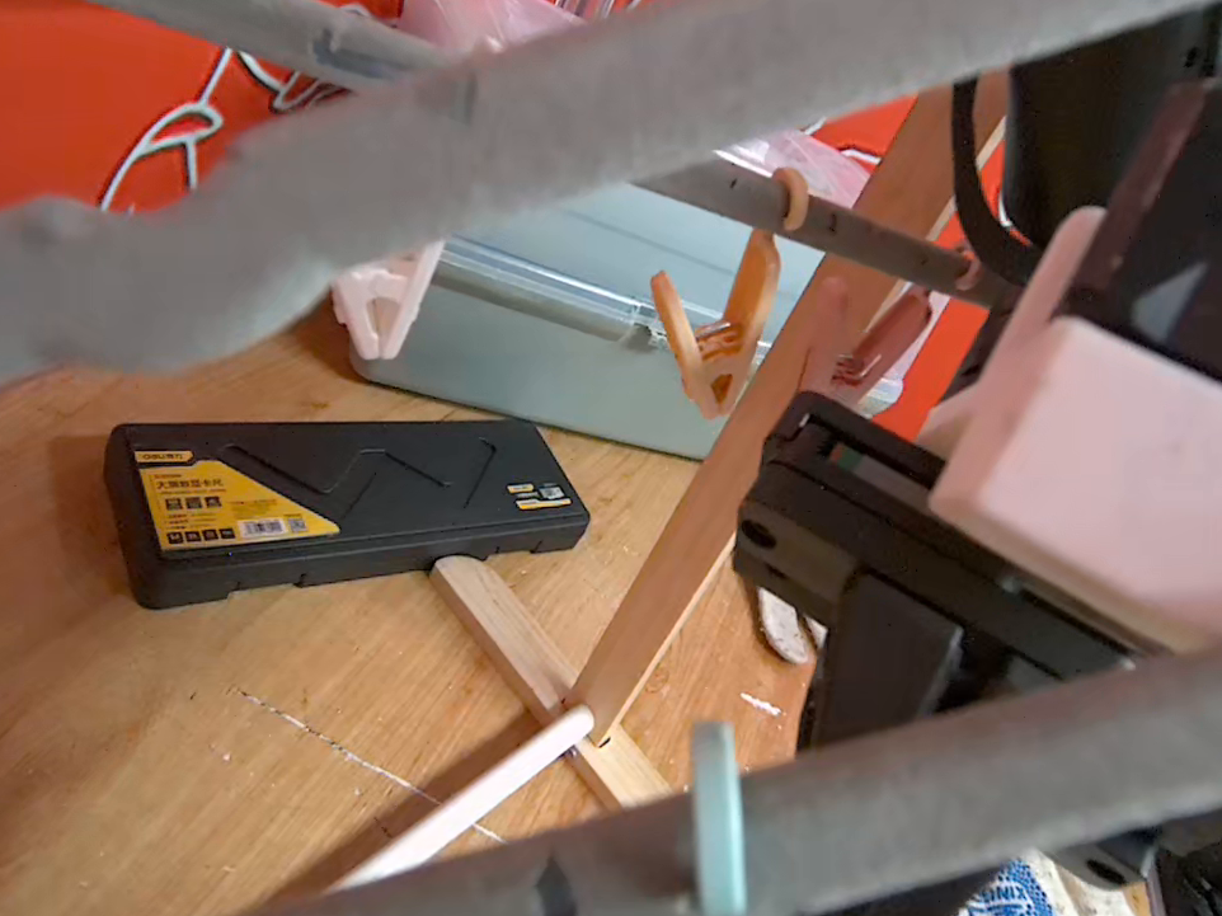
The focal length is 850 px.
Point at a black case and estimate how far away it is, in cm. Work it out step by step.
Pixel: (339, 507)
Edge pixels: (116, 521), (555, 456)
Size in pixels = √((555 - 116)² + (521 - 456)²) = 444 px
Real size ≈ 24.7 cm
Depth = focal length × real size / size in pixels = 850 × 24.7 / 444 = 47.3 cm
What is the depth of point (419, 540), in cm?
45.1
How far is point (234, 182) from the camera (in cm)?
6.5
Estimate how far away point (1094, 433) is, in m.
0.08
